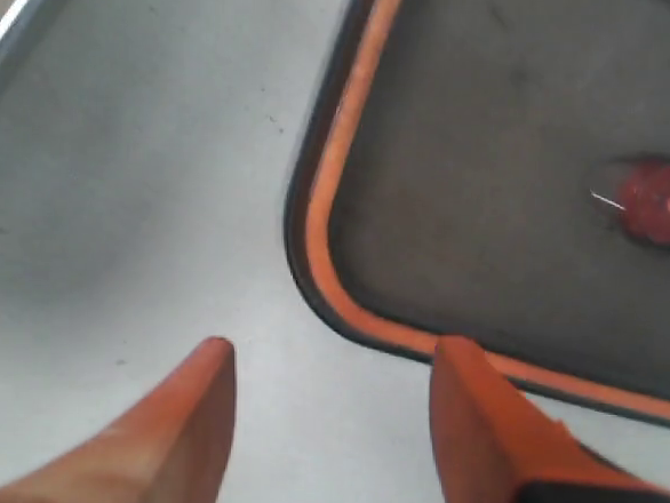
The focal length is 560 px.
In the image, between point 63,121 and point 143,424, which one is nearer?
point 143,424

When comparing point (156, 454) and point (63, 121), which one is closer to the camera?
point (156, 454)

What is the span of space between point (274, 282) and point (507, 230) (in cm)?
7.8

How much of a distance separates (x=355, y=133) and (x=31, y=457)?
0.132 metres

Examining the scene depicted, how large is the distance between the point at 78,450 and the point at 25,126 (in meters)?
0.104

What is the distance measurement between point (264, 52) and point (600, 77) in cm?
10.9

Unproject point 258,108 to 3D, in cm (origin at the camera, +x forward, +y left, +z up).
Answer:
(15.9, 2.2, 4.1)

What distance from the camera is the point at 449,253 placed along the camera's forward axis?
182 mm

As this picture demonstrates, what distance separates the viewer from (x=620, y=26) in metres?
0.180

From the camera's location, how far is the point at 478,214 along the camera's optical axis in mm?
181

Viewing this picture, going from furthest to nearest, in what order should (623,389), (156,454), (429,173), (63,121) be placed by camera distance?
(623,389) → (429,173) → (63,121) → (156,454)

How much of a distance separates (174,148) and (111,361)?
0.064 metres

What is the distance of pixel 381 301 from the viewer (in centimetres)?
18.0

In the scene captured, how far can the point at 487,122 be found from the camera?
0.577 feet

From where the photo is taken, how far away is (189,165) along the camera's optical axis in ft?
0.519

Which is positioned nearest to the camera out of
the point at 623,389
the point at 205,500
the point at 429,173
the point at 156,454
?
the point at 156,454

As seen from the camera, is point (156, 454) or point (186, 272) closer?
point (156, 454)

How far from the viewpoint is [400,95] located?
168 mm

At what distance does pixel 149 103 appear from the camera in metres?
0.153

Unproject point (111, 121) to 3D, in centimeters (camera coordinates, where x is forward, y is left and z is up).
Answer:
(15.2, 6.0, 3.5)

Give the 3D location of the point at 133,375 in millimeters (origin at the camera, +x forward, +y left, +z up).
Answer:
(166, 58, -36)

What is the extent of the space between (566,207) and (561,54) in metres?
0.049

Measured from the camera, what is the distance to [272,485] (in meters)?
0.184
